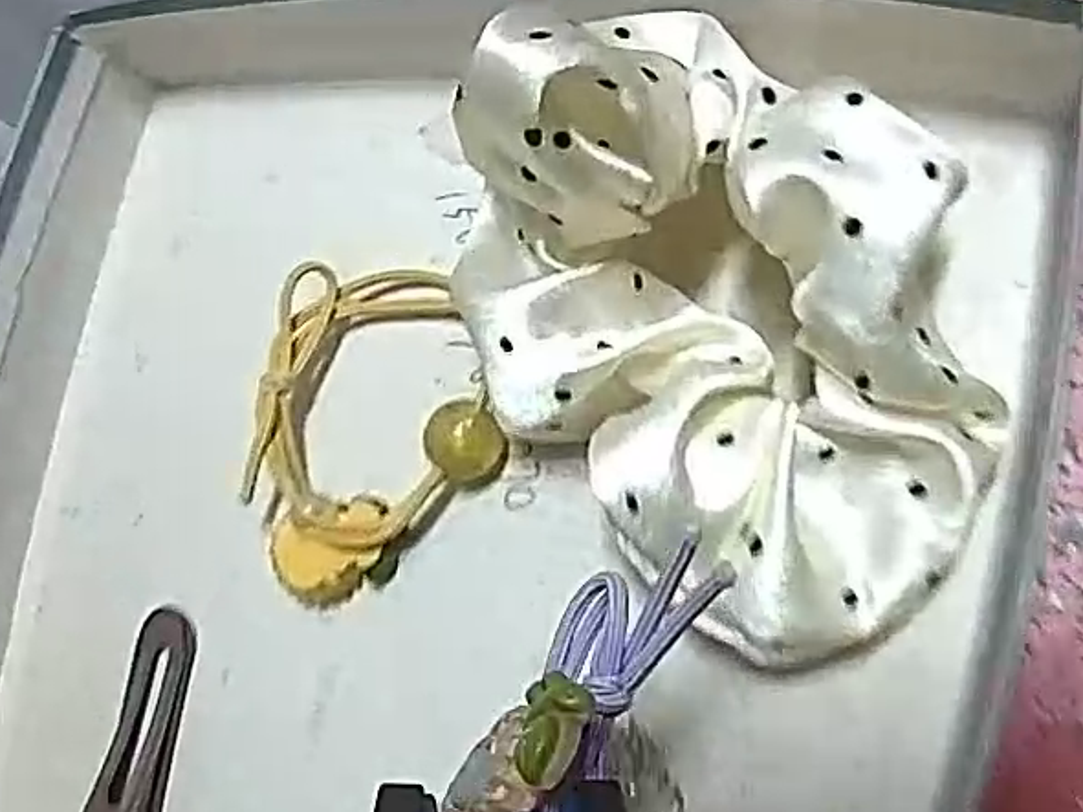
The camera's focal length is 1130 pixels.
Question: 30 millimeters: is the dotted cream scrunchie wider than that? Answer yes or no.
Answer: Yes

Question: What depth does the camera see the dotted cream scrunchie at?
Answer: 163 millimeters

